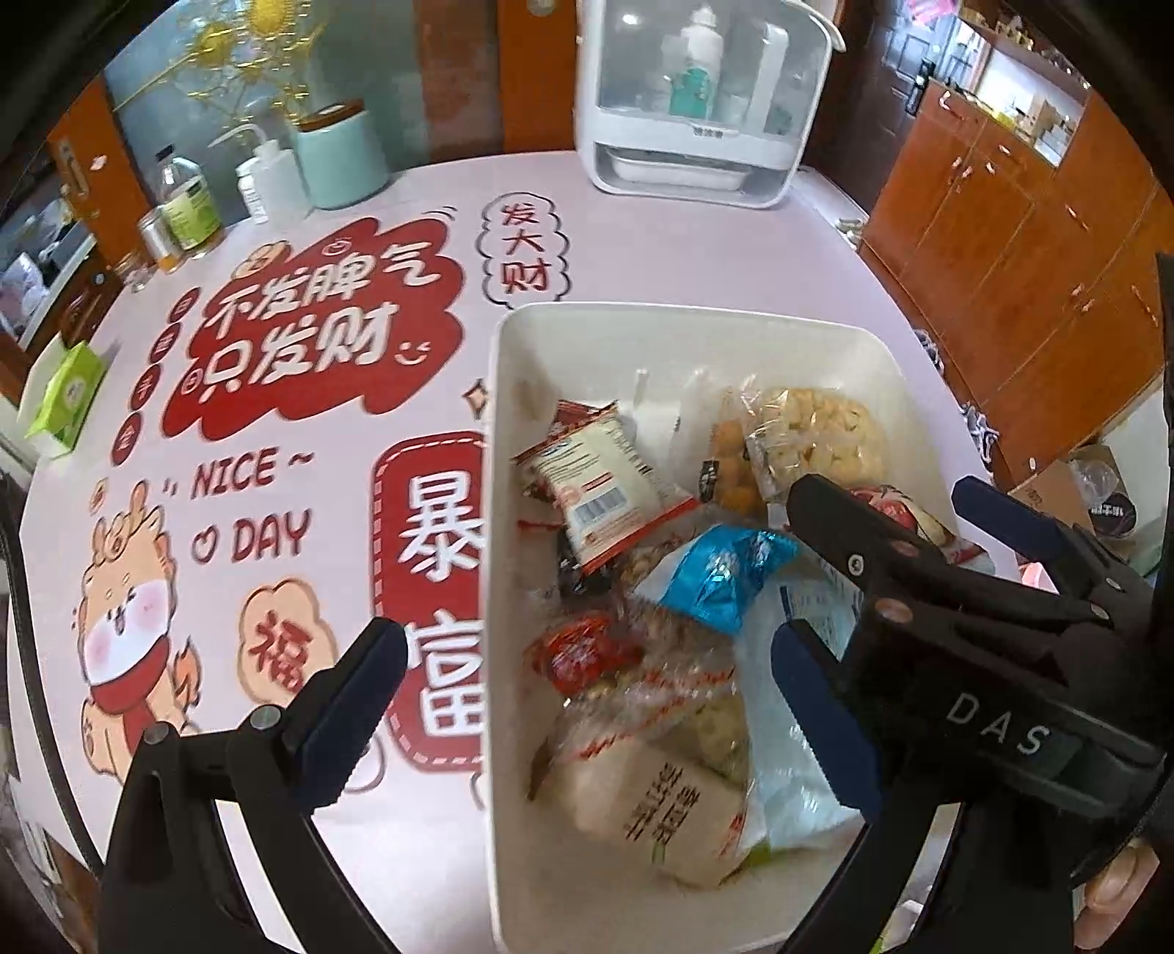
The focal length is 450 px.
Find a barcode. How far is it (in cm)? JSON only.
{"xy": [609, 501], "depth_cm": 22.1}
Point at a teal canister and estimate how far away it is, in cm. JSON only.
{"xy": [340, 153], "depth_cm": 35.1}
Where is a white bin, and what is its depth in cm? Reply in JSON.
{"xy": [601, 349], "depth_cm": 25.2}
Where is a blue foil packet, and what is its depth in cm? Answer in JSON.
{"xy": [711, 581], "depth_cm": 17.8}
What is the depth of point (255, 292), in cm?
35.3
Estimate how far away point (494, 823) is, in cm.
12.6
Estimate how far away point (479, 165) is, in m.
0.459
